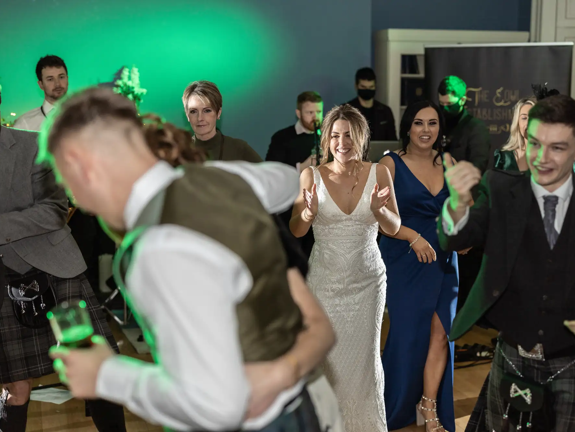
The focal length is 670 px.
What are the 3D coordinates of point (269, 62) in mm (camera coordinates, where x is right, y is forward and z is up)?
(-198, 7360, 1680)

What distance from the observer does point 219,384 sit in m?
1.05

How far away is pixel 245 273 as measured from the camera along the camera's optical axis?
1.16 m

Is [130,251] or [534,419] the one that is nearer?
[130,251]

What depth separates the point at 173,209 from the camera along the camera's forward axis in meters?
1.14

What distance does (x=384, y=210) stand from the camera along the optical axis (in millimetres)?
3566

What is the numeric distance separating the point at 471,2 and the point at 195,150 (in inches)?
329

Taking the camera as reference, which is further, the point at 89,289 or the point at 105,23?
the point at 105,23

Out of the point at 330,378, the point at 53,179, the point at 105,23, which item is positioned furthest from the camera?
the point at 105,23

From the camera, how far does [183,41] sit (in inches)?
277

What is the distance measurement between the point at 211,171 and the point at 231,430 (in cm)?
47

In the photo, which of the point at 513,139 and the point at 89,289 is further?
the point at 513,139

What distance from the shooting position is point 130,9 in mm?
6812

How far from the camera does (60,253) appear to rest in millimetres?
3078

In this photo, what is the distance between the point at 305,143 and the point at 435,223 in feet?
7.60

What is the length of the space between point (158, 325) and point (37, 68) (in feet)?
16.2

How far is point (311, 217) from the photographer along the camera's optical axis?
3.57m

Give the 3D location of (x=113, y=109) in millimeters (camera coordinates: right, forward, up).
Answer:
(-324, 1257, 199)

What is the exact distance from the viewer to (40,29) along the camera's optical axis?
21.4 ft

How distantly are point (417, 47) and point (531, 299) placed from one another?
20.6 ft

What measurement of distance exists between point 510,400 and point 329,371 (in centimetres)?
160

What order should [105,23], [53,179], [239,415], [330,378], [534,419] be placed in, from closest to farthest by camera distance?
[239,415] < [534,419] < [53,179] < [330,378] < [105,23]

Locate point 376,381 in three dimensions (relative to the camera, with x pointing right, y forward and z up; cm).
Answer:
(48, 366, -90)
